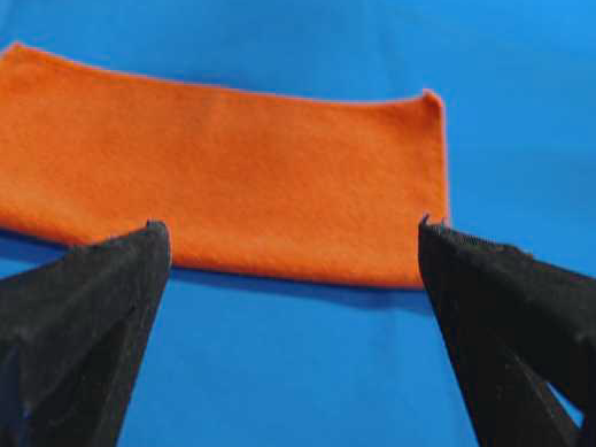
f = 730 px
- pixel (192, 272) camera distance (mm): 387
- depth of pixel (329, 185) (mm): 427
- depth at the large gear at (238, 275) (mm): Not in the image.
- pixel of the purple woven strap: Not in frame.
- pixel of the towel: (208, 171)
